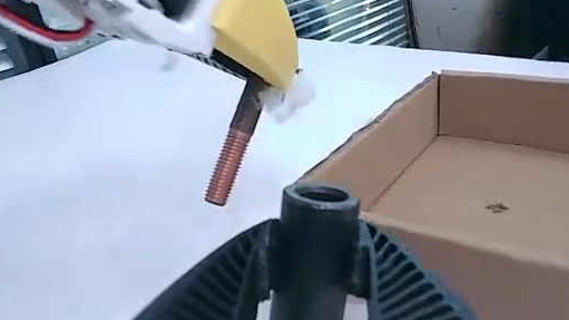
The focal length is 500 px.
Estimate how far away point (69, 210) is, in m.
0.306
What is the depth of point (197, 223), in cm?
27.8
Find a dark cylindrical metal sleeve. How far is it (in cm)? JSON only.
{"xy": [310, 264], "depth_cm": 11.7}
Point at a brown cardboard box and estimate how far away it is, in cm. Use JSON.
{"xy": [525, 186], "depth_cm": 26.5}
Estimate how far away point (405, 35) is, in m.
1.166
